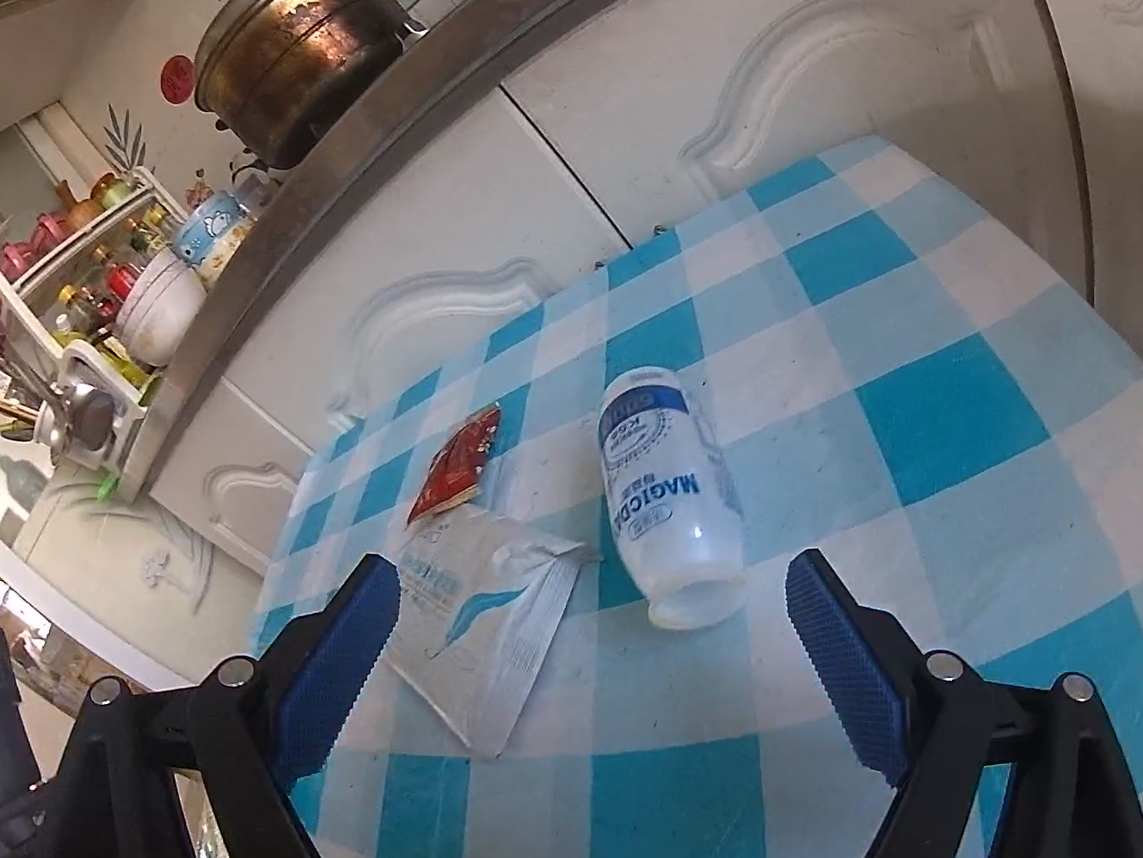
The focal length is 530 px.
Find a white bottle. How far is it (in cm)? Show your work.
Position in the image: (668, 501)
Edges: (608, 515), (730, 480)
Size in the image = √((730 − 608)² + (515 − 480)²) = 127 px
True size ≈ 3.9 cm
Depth = focal length × true size ÷ size in the image = 530 × 3.9 ÷ 127 = 16.3 cm
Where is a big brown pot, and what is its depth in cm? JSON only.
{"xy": [303, 62], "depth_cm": 39.3}
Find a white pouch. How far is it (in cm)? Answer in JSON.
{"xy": [492, 621], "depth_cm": 18.6}
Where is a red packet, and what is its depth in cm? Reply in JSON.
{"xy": [462, 466], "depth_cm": 26.8}
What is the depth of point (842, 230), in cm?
24.5
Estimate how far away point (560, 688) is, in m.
0.174
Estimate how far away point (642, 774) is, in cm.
13.5
